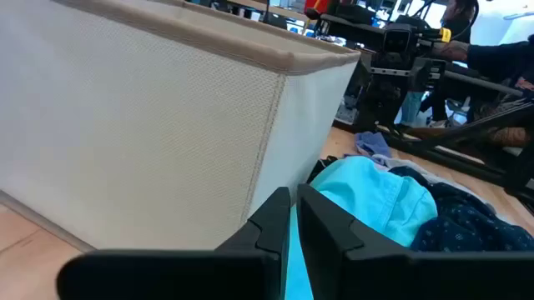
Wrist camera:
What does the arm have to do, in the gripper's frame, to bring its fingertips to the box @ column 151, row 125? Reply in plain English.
Head 8.0 cm left, 1.6 cm up and 5.9 cm forward.
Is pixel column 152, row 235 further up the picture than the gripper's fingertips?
No.
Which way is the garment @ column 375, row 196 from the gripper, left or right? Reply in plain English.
Right, as far as I can tell.
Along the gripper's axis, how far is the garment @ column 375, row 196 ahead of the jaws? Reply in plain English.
13.6 cm along the approach axis.
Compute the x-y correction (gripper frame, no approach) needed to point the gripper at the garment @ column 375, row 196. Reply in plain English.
The alignment correction needed for the garment @ column 375, row 196 in the gripper's frame is 9.3 cm right and 7.4 cm down.
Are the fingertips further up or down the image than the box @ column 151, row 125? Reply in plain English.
In the image, the fingertips appear further down.
